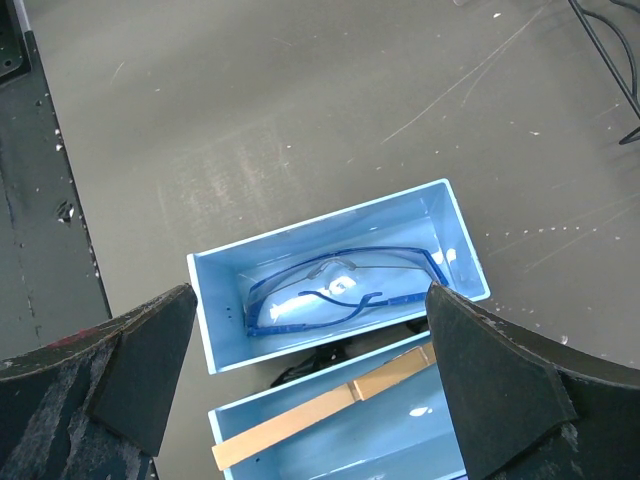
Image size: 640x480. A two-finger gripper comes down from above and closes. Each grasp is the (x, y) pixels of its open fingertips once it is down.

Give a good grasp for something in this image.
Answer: [[227, 237], [274, 271]]

